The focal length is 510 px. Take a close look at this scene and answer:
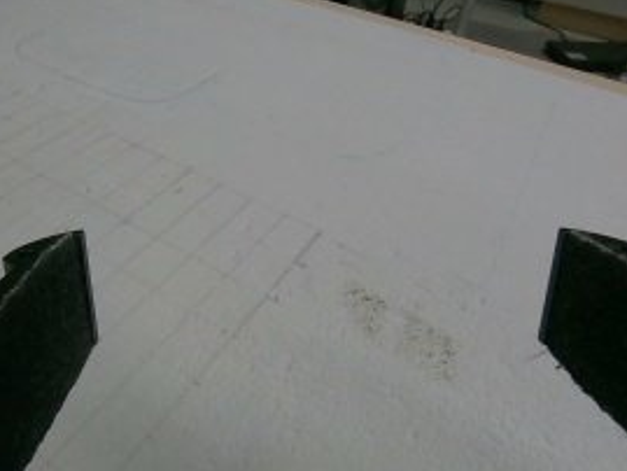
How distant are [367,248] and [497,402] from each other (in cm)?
8.3

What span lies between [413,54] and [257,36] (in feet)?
0.399

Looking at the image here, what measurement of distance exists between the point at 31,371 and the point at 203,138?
227mm

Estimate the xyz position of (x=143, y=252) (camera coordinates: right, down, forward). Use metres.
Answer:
(-0.074, 0.008, 0.215)

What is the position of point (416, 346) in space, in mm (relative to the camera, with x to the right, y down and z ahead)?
(39, 42, 199)

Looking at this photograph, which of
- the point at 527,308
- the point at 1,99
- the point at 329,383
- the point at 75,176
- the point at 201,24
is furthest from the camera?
the point at 201,24

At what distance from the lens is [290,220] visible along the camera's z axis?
242 millimetres

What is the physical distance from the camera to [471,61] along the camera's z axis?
399 mm

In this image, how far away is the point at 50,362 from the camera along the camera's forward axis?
7.5cm

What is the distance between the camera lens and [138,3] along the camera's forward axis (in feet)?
1.371

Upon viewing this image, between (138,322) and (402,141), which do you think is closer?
(138,322)

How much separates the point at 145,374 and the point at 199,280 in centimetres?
4.7

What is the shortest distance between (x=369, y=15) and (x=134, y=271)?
1.124ft

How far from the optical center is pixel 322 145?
11.48 inches

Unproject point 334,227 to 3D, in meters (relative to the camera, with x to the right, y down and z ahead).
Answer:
(0.009, -0.004, 0.243)

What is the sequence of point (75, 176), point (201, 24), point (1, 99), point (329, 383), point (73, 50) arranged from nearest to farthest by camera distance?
point (329, 383) < point (75, 176) < point (1, 99) < point (73, 50) < point (201, 24)

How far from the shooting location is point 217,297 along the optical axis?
0.667 ft

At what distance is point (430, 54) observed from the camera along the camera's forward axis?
40.0 centimetres

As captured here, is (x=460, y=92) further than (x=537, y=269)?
Yes

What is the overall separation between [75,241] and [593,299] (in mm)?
87

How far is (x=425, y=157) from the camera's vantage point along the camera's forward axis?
29.6 cm

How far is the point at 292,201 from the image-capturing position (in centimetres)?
25.3

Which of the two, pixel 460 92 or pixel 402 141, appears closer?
pixel 402 141
